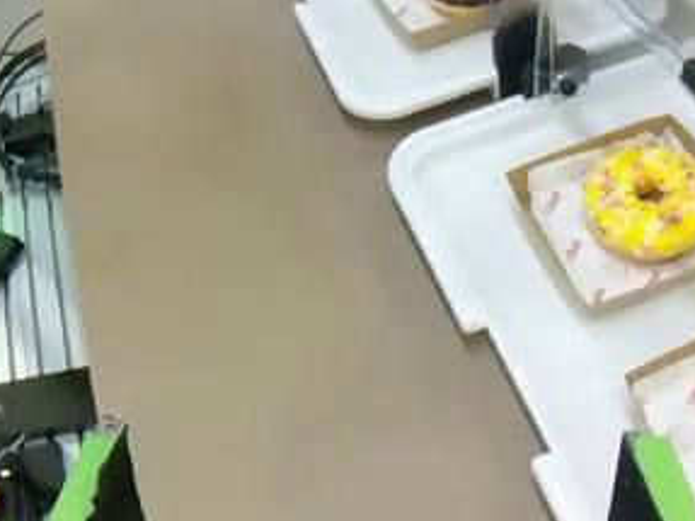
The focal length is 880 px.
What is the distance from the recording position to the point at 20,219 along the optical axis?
0.930 m

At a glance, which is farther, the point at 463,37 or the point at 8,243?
the point at 8,243

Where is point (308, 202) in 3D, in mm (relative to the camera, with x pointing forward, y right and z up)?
(685, -30, 45)

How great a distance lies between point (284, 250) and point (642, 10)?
0.314 metres

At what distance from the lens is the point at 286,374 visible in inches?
23.47

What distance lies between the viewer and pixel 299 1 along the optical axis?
33.08 inches

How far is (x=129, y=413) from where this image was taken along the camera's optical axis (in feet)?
1.961

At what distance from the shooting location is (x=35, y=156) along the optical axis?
965 millimetres

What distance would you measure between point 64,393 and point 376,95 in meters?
0.385

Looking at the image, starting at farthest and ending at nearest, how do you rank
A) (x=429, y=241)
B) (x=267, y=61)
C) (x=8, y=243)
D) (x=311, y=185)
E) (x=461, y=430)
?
(x=8, y=243)
(x=267, y=61)
(x=311, y=185)
(x=429, y=241)
(x=461, y=430)

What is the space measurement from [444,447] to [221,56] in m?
0.443

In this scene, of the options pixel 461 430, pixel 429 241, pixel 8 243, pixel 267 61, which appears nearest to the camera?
pixel 461 430

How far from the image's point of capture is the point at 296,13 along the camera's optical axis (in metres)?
0.790

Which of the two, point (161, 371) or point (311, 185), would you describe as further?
point (311, 185)

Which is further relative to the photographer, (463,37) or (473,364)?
(463,37)

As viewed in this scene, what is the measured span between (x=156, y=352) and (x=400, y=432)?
18.9 centimetres

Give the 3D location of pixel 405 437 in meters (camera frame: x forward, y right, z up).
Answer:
(0.556, 0.037, -0.113)

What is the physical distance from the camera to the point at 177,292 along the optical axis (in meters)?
0.652

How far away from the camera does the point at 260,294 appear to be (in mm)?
640

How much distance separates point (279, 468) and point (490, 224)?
0.755ft

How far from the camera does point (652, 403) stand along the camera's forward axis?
1.738 feet

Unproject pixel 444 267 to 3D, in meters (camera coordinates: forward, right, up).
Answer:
(0.597, 0.066, -0.005)

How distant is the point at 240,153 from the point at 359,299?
18.3 centimetres
